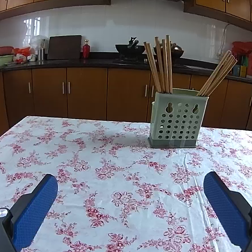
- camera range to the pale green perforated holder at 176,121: 405 millimeters
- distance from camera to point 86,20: 1745 millimeters
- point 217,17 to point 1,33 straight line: 2839 millimeters
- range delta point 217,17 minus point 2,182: 1346 millimeters
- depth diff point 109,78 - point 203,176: 1145 millimeters
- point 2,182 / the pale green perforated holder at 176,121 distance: 396 millimeters
